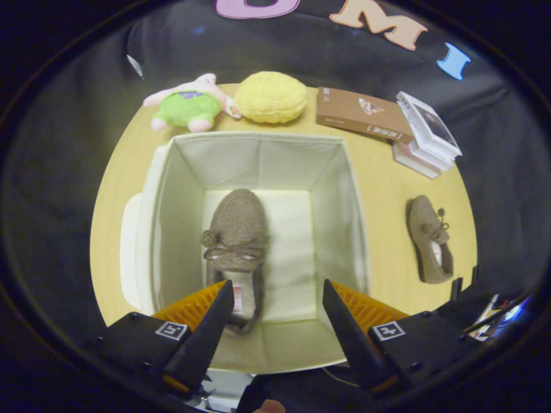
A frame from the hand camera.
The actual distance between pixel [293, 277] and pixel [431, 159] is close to 50.4 cm.
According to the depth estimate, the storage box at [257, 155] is 22.4 cm from the camera.
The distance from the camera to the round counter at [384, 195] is 37.1 cm.
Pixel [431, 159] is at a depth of 37.4 cm.
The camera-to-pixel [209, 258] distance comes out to 20.7 cm.
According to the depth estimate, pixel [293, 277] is 28.6 cm from the camera.
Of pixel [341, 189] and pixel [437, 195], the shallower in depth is pixel [341, 189].
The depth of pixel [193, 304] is 9.9 cm.
